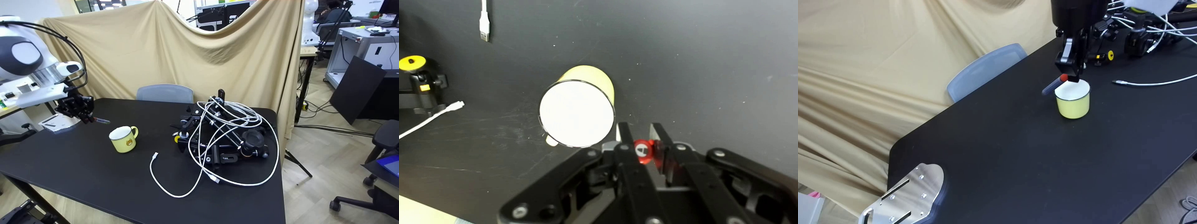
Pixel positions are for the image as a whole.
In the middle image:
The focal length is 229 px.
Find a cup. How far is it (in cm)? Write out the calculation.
Pixel: (577, 113)
Edges: (539, 106), (614, 106)
Size in pixels = 614 - 539 = 75 px
True size: about 9.3 cm
Distance = focal length * true size / size in pixels = 229 * 9.3 / 75 = 28.4 cm
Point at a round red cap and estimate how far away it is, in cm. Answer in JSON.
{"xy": [642, 150], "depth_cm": 15.8}
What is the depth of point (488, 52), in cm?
35.2
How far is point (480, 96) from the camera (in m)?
0.390
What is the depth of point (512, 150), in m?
0.439
